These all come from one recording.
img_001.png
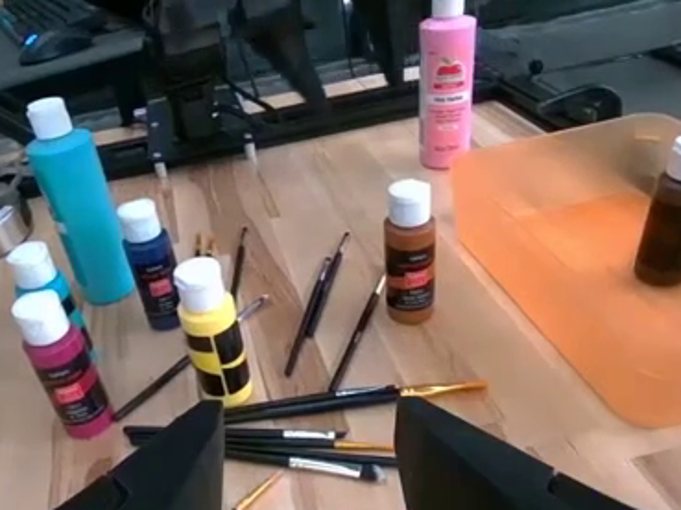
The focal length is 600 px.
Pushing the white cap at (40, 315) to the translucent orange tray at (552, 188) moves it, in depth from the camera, farther
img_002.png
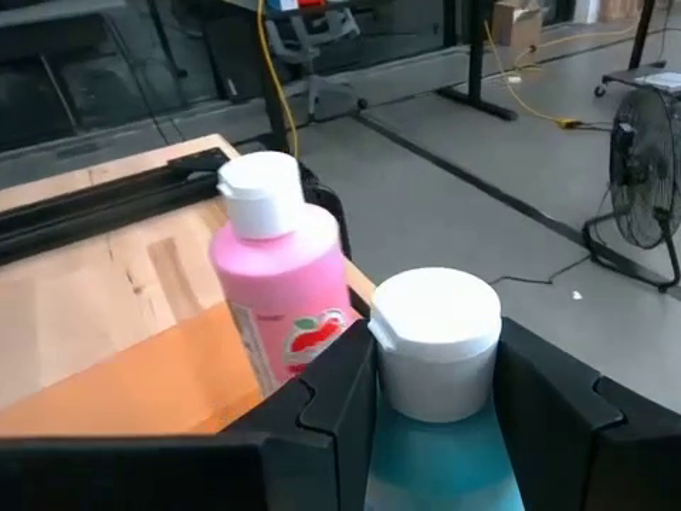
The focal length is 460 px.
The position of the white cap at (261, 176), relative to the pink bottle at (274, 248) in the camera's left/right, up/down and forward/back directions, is 0.1 inches to the left, 1.0 inches up and 0.2 inches back.
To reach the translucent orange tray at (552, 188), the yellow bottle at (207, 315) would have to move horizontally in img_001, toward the right.
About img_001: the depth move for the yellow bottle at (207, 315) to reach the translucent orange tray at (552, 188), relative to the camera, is farther
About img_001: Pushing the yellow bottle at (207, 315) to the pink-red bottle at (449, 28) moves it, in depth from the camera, farther
